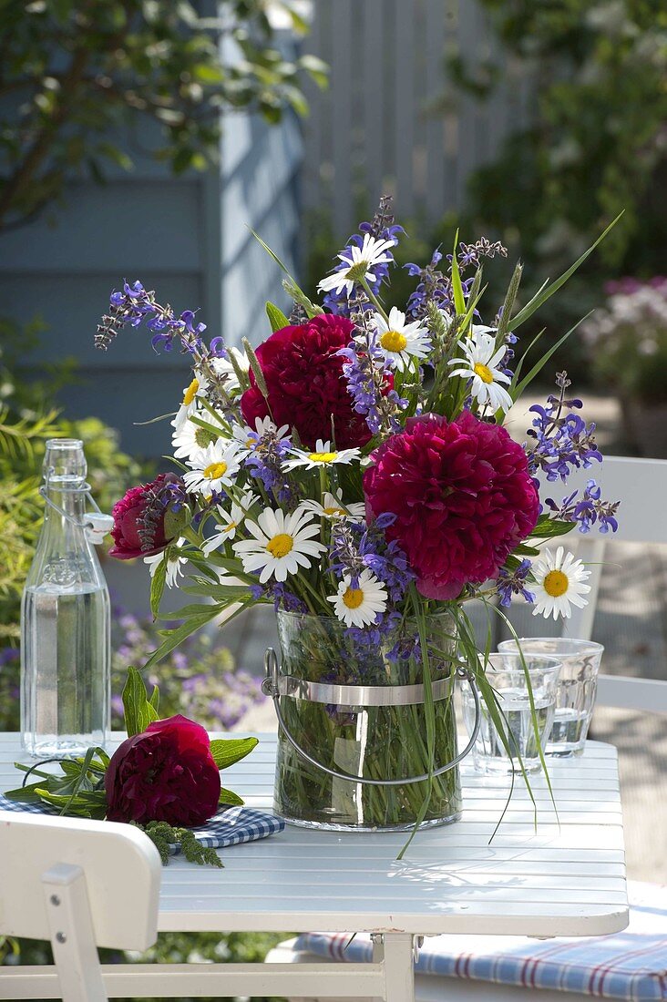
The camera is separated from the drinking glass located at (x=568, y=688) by 180 centimetres.
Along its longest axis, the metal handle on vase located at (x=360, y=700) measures 16 centimetres.
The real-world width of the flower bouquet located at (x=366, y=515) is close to 36 centimetres.
